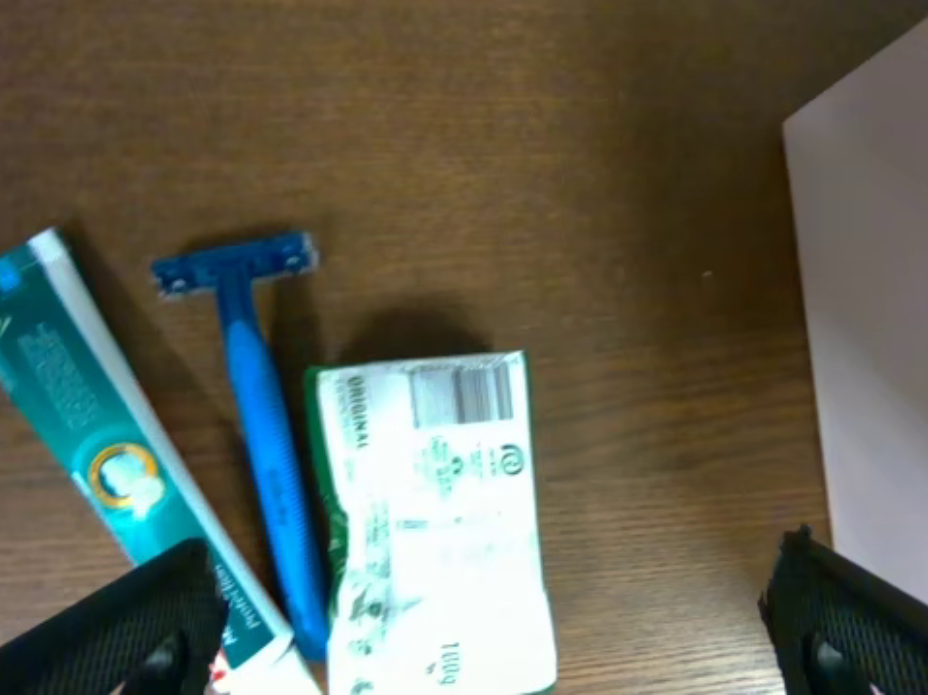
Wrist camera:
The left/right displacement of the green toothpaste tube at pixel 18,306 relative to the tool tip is 124 mm to the left.
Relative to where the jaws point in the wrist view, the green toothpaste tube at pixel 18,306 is 11 mm up.
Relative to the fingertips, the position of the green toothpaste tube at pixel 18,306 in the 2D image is higher.
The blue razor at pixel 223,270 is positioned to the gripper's left.
